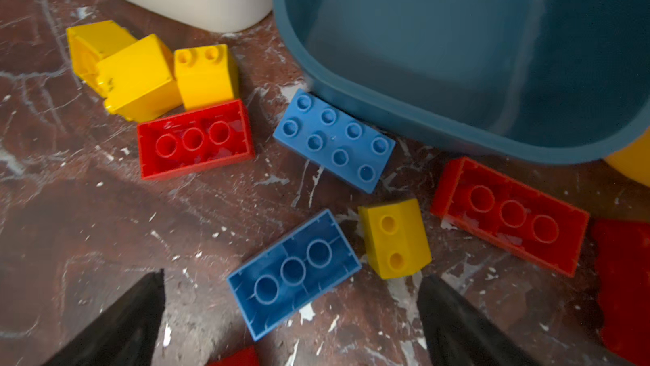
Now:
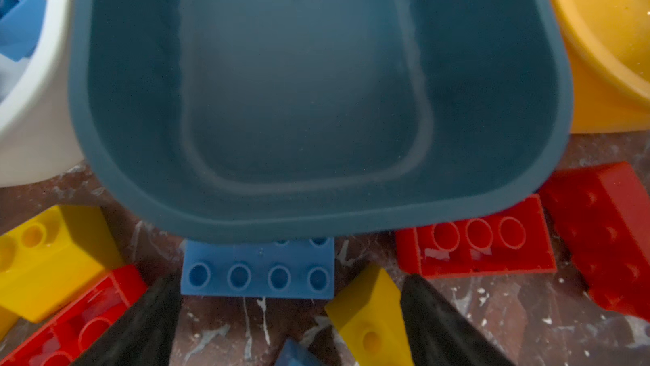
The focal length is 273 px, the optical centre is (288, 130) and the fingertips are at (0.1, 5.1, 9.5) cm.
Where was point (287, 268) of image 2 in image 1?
[347, 155]
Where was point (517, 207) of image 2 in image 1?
[561, 211]
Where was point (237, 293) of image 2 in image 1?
[308, 153]
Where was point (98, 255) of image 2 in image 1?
[234, 88]
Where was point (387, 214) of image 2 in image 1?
[451, 123]
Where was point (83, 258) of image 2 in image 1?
[227, 84]
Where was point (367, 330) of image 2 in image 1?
[388, 215]
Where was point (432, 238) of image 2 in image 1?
[468, 196]
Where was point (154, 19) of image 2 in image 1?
out of view
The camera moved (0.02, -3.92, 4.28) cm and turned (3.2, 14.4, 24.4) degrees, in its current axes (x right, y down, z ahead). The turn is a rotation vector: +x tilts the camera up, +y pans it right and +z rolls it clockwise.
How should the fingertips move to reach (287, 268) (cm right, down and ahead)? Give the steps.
In image 1: (347, 155)
Lens distortion: small
With the camera's turn undone = (347, 155) rotated by (-3.2, -14.4, -24.4) degrees = (288, 157)
Disparity in y = 157 - 268 = -111 px
Pixels from centre = 157 - 130 = 27 px
Depth = (focal length × move down - pixels from centre × move ahead) / disparity = (273 × (-3.92) - 27 × 4.28) / (-111) = (-1070.16 - 115.56) / (-111) = -1185.72 / (-111) = 10.7 cm
Right of the camera ≈ 0.0 cm
Down from the camera ≈ 5.1 cm
From the fingertips = (right, down, depth) - fingertips = (0.0, 5.1, 10.7) - (0.1, 5.1, 9.5) = (-0.1, 0.0, 1.2) cm
Between the fingers? maybe
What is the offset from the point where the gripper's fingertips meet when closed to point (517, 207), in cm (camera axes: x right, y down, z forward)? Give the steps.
In image 1: (561, 211)
Lens distortion: small
With the camera's turn undone = (561, 211) rotated by (-3.2, -14.4, -24.4) degrees = (461, 124)
Disparity in y = 124 - 207 = -83 px
Pixels from centre = 124 - 130 = -6 px
Depth = (focal length × move down - pixels from centre × move ahead) / disparity = (273 × (-3.92) - (-6) × 4.28) / (-83) = (-1070.16 - (-25.68)) / (-83) = -1044.48 / (-83) = 12.6 cm
Right of the camera ≈ 10.7 cm
Down from the camera ≈ 3.3 cm
From the fingertips = (right, down, depth) - fingertips = (10.7, 3.3, 12.6) - (0.1, 5.1, 9.5) = (10.6, -1.8, 3.1) cm
Between the fingers? no
